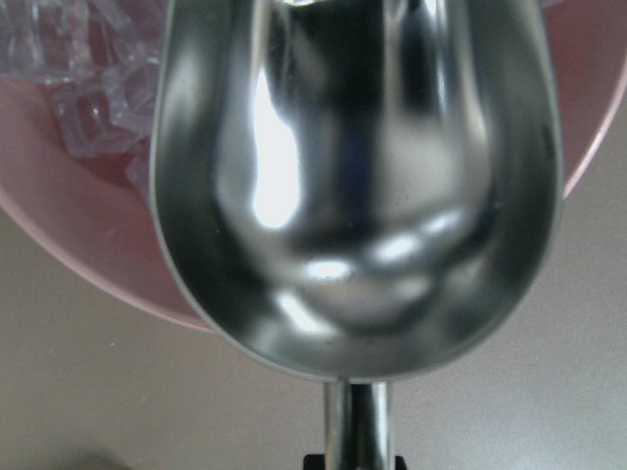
Q1. Which object has the greater depth, the spot at (551,327) or the spot at (187,160)? Return JSON.
A1. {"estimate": "spot at (551,327)"}

Q2. the camera and the spot at (374,50) more than 6 centimetres apart? Return JSON.
A2. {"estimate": true}

Q3. Estimate how far from the lens the spot at (251,421) is. Answer in centimeters. Return JSON.
A3. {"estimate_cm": 27}

Q4. How far is the spot at (232,293) from me, looking through this camera? Answer in centimeters. Return JSON.
A4. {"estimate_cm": 12}

Q5. Checking: how far is the spot at (551,327) from the spot at (245,69)? Answer in centimeters. Return JSON.
A5. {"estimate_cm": 25}

Q6. what depth is the spot at (245,69) at
Answer in centimeters. Return JSON.
A6. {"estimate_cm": 12}

